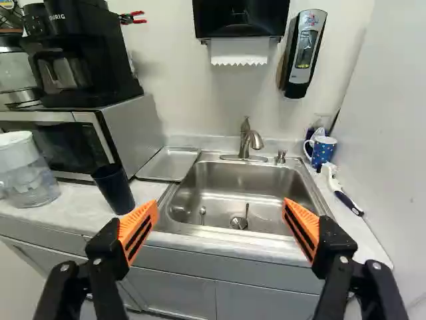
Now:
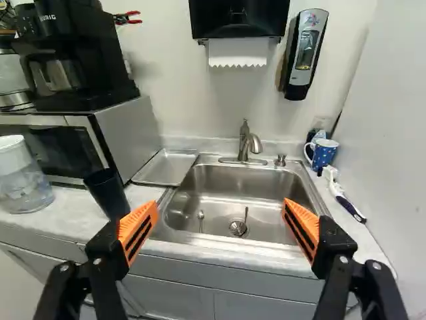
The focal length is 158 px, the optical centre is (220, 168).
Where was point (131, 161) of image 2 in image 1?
[135, 157]
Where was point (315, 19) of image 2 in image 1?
[314, 19]
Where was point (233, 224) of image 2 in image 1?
[235, 219]
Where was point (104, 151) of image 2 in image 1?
[110, 146]
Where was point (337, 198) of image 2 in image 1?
[335, 193]
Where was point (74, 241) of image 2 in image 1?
[81, 234]
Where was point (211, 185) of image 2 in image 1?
[212, 181]
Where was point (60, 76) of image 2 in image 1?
[67, 74]
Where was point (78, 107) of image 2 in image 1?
[83, 104]
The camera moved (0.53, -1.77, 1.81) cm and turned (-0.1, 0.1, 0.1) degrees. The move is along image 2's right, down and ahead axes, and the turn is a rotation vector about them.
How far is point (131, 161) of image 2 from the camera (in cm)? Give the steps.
Same point in image 1: (135, 157)
Lens distortion: small
With the camera's turn undone = (135, 157) rotated by (0.1, -0.1, -0.1) degrees = (135, 157)
Disparity in x = 135 - 131 = 4 px, too small to triangulate
Depth ≈ 68.2 cm
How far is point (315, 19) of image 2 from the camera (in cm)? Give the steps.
Same point in image 1: (314, 19)
Lens distortion: too large to triangulate
Depth ≈ 51.5 cm
